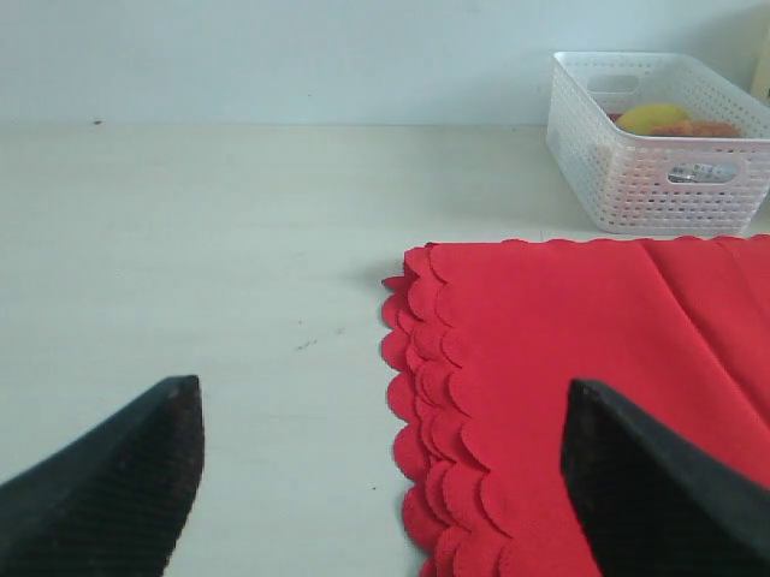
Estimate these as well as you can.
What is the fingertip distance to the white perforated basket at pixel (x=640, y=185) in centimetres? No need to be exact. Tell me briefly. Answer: 40 centimetres in a straight line.
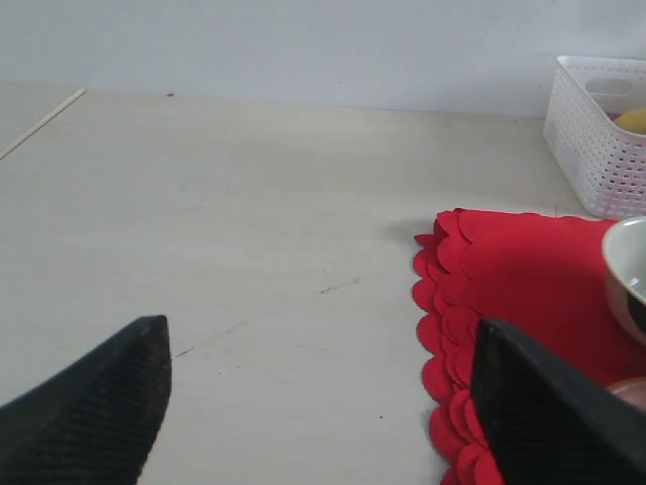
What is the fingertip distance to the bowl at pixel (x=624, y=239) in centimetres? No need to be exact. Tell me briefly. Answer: 30 centimetres in a straight line.
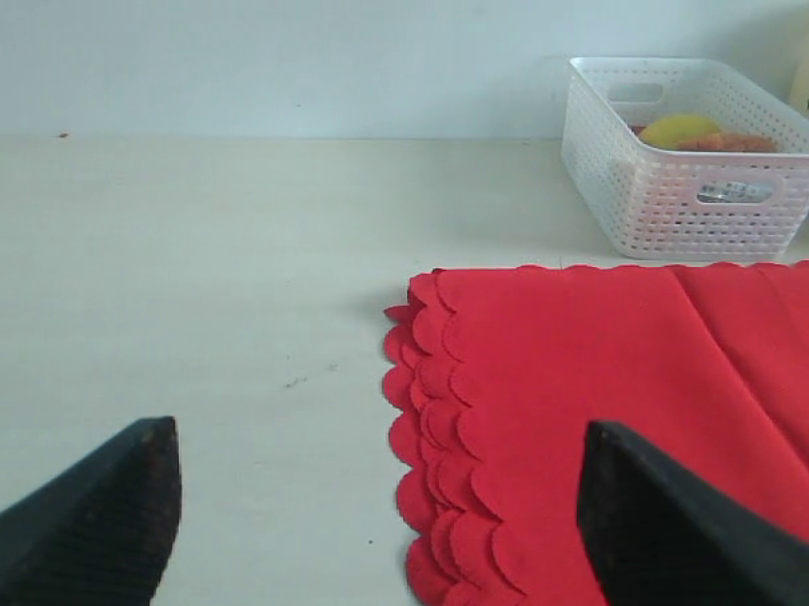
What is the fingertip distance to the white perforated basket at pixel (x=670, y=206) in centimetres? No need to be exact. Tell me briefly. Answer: 41 centimetres in a straight line.
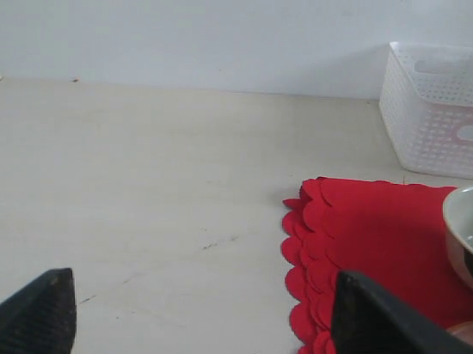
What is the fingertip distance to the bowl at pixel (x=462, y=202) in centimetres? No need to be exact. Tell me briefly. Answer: 28 centimetres in a straight line.
